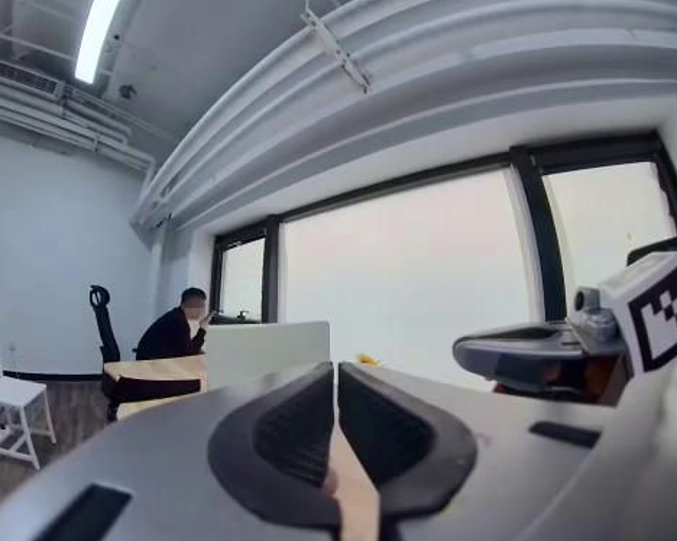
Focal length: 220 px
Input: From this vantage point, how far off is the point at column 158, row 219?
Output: 199.8 centimeters
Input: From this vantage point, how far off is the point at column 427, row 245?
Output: 111.5 centimeters
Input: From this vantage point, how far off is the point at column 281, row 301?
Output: 161.6 centimeters
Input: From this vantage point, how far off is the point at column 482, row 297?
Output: 94.6 centimeters
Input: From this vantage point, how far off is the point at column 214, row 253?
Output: 210.5 centimeters
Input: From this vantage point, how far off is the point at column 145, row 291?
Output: 218.0 centimeters
